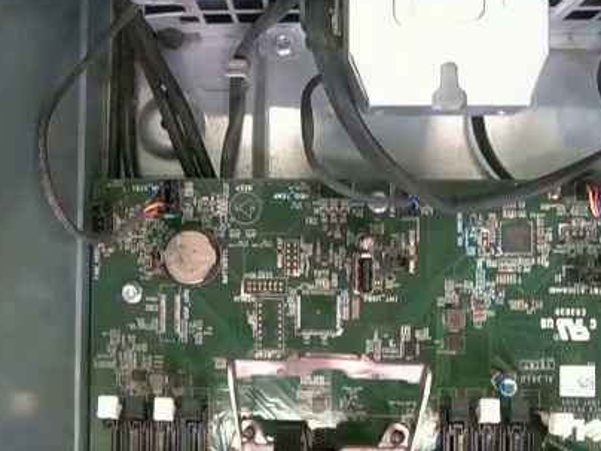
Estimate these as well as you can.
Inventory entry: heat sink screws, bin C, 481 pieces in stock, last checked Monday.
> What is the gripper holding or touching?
Nothing that can be seen
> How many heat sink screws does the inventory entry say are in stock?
The entry says 481 pieces are in stock.
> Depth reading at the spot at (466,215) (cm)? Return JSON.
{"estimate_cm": 22.6}
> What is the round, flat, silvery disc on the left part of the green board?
It is a coin cell battery.
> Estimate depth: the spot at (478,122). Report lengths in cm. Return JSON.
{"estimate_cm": 23.0}
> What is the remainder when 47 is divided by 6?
The remainder is 5.
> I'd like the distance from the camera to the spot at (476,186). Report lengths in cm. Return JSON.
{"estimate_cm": 22.5}
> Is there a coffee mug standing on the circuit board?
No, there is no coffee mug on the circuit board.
